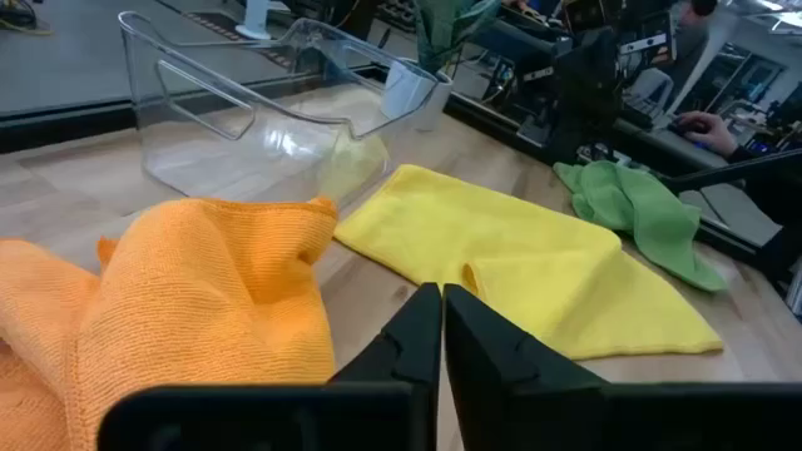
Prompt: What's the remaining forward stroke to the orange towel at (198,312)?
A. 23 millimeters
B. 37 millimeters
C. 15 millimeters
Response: B

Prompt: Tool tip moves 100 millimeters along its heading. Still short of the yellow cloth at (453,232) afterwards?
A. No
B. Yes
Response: B

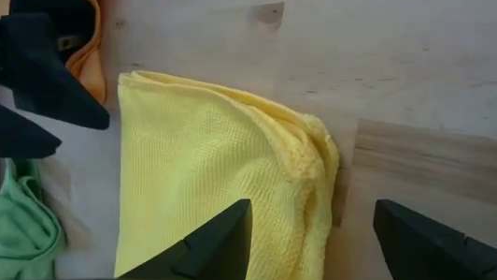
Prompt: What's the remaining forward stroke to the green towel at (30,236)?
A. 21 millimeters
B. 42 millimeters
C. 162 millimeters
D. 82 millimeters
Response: C

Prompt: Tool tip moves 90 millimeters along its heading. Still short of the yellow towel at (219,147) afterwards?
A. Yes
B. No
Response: B

